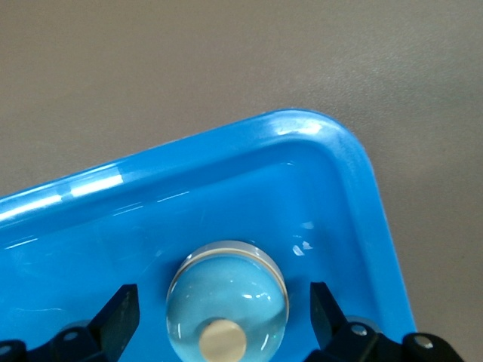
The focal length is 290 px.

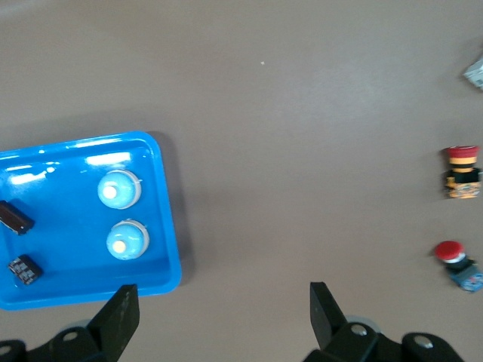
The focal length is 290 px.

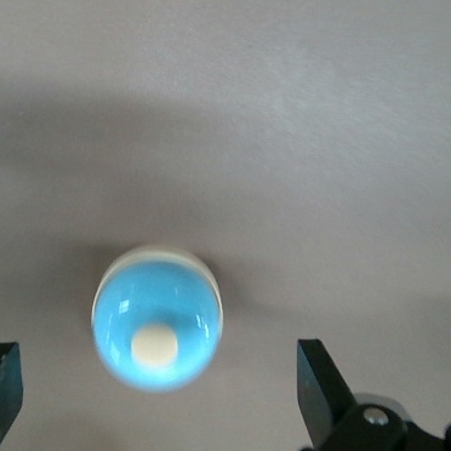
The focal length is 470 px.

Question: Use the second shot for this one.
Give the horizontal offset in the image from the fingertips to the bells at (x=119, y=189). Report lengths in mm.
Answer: left: 176 mm

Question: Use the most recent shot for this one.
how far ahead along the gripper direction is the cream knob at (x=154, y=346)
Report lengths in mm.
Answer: 23 mm

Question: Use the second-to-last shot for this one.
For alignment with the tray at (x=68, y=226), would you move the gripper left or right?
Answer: left

